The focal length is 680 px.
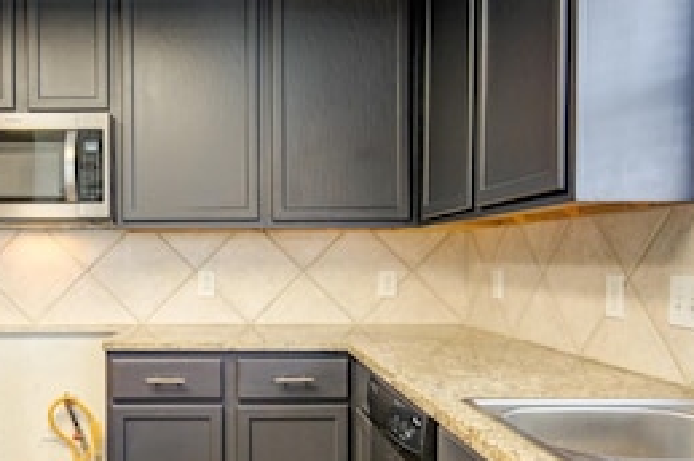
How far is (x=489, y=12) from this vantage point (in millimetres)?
2045

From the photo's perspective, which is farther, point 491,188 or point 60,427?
point 60,427

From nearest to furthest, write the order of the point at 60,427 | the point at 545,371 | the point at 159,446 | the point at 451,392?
the point at 451,392, the point at 545,371, the point at 159,446, the point at 60,427

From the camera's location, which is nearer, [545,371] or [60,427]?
[545,371]

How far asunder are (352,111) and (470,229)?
742 millimetres

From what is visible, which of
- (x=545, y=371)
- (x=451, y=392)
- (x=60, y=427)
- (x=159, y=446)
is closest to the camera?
(x=451, y=392)

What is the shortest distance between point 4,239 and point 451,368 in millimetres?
2009

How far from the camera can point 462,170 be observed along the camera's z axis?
2.28 m

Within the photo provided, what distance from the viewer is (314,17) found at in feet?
8.96

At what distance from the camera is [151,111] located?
259 centimetres

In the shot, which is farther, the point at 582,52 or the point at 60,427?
the point at 60,427

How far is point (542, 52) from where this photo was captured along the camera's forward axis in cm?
173

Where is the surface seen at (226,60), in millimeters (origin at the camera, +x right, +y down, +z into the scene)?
(-494, -658, 2653)

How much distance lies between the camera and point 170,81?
2.60m

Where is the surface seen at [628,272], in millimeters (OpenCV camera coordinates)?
(700, 117, 1941)

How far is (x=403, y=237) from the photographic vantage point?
10.1ft

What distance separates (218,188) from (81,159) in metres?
0.54

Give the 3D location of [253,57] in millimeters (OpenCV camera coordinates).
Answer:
(-392, -668, 2673)

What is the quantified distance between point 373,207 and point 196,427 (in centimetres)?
109

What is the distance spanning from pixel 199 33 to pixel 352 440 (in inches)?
64.6

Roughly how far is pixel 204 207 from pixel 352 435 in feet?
3.35

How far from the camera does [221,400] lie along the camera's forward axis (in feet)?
7.78

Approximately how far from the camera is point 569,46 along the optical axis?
5.35 ft
